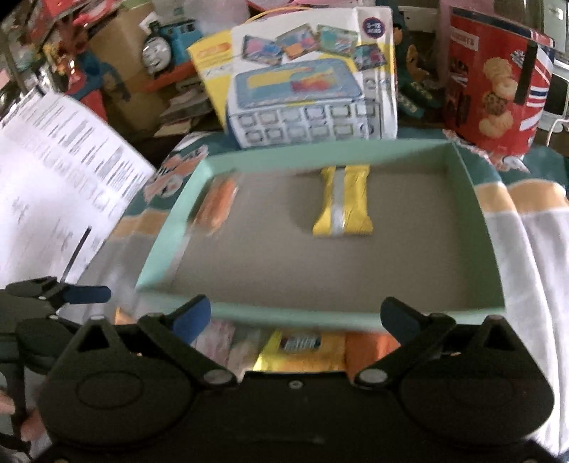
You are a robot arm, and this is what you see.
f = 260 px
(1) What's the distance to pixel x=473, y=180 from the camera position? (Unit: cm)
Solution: Roughly 31.5 centimetres from the viewpoint.
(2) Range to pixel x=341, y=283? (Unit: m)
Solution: Close to 0.277 metres.
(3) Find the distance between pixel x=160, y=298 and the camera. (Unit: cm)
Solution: Roughly 25.5 centimetres.
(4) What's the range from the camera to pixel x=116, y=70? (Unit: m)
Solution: Close to 0.529 metres.
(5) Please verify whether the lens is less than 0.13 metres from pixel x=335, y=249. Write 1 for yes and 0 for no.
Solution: 0
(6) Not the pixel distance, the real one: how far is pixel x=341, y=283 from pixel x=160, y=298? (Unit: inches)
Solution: That's roughly 7.8 inches.
